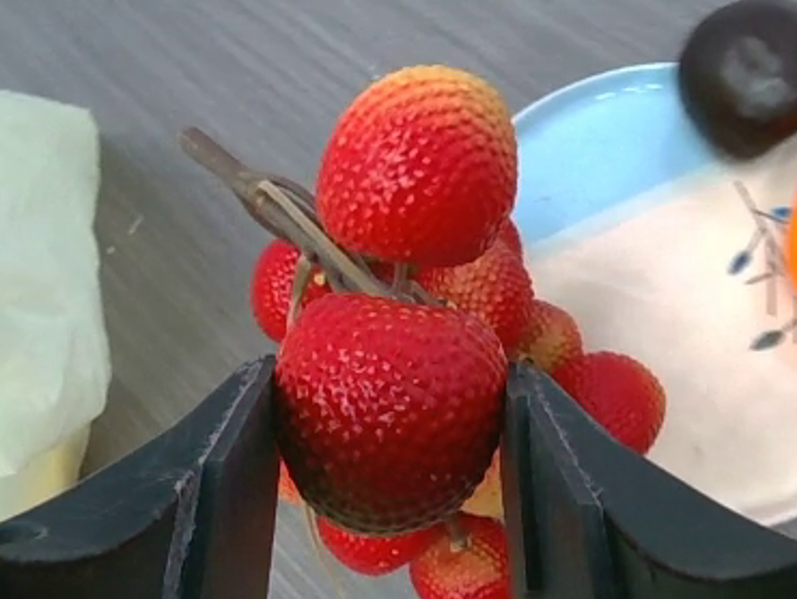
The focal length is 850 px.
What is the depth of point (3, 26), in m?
0.496
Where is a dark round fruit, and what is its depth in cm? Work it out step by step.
Position in the image: (761, 65)
Edges: (721, 7), (794, 135)
Span in the image = √((794 − 721)² + (135 − 7)²) = 147 px
Actual span ≈ 5.7 cm
Depth = focal length × actual span ÷ span in the image = 850 × 5.7 ÷ 147 = 33.0 cm
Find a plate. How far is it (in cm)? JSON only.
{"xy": [655, 238], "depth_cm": 36.4}
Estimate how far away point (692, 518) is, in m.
0.082
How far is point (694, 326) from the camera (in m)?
0.349
